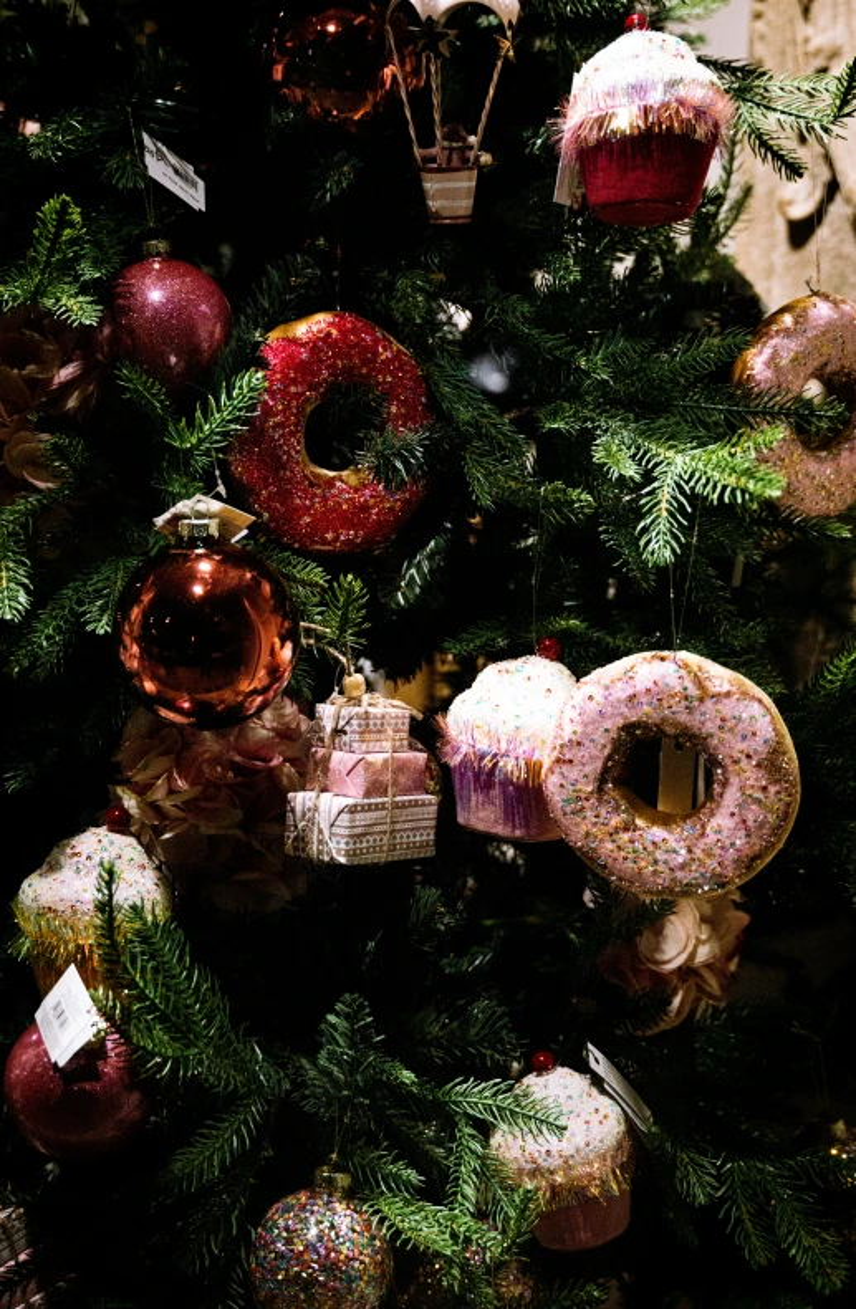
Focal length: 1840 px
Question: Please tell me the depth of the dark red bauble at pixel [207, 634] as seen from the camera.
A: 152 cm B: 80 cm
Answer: B

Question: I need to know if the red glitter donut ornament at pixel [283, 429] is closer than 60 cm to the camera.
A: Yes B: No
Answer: B

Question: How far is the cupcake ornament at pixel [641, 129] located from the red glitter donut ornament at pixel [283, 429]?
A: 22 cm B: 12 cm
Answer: A

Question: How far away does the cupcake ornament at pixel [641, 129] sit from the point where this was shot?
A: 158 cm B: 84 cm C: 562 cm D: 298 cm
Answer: B

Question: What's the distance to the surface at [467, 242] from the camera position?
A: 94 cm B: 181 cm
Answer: A

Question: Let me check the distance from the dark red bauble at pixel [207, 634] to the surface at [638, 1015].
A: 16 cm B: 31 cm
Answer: B

